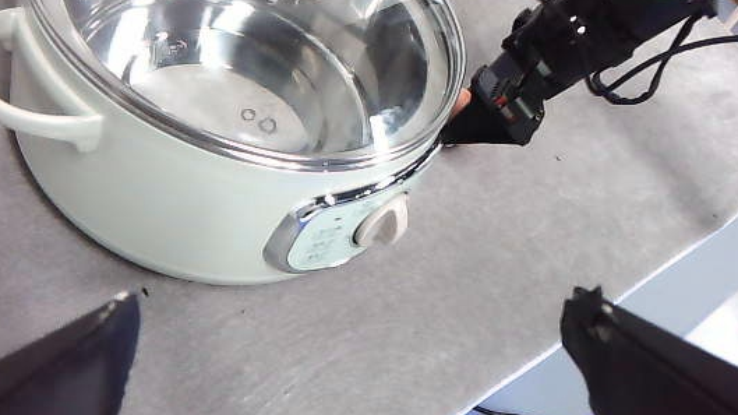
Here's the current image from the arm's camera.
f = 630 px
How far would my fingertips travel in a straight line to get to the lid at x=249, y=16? 35.5 cm
